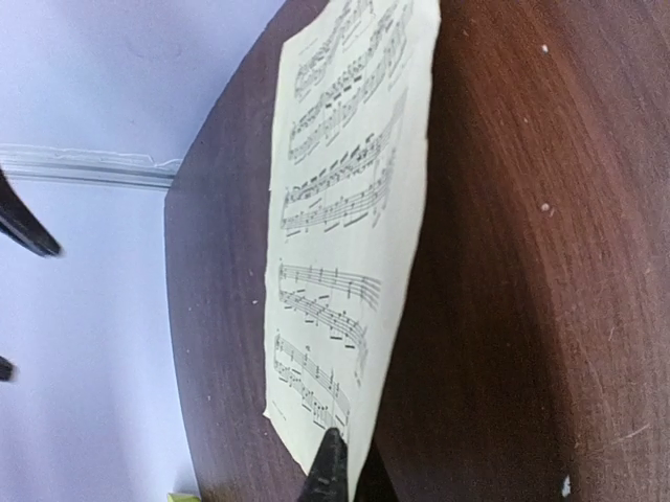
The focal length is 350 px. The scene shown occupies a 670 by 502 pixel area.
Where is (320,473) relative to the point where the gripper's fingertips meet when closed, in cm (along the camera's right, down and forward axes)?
(-0.6, -0.6, -2.4)

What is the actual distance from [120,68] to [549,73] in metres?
0.472

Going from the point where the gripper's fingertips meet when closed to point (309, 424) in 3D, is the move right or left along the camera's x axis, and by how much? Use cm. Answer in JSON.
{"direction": "left", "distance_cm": 2.2}

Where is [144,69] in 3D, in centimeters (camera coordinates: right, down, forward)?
(-25.8, -24.9, 36.0)

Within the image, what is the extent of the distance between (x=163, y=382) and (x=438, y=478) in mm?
492

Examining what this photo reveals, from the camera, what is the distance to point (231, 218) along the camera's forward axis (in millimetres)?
298

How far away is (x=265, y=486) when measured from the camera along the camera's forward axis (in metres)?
0.257

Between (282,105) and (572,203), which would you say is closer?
(572,203)

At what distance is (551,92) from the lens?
0.102m

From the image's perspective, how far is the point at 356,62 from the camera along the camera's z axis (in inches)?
6.50

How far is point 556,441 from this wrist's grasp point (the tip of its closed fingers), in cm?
7.4

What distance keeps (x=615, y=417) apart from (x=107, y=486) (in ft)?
1.983

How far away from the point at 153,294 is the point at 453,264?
528 mm

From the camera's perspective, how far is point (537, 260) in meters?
0.108

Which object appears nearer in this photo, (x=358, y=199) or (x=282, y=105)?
(x=358, y=199)

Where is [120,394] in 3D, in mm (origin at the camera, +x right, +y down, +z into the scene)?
(-342, 204, 440)

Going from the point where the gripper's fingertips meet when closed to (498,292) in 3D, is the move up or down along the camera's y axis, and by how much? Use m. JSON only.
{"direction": "up", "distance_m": 0.042}

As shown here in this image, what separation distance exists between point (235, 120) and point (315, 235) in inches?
7.39

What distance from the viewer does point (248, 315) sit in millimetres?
269

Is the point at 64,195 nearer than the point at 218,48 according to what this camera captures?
No

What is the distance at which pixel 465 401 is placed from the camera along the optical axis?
0.417 feet

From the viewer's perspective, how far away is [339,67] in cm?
18.0

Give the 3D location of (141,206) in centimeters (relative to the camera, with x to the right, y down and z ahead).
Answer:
(-35.8, -9.8, 54.8)

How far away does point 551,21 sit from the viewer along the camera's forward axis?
0.097m

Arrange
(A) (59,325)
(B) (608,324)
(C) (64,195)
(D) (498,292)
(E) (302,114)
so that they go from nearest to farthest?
(B) (608,324)
(D) (498,292)
(E) (302,114)
(A) (59,325)
(C) (64,195)

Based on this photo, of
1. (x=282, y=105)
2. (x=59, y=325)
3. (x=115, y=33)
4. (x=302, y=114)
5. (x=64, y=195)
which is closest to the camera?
(x=302, y=114)

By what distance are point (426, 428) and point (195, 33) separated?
448mm
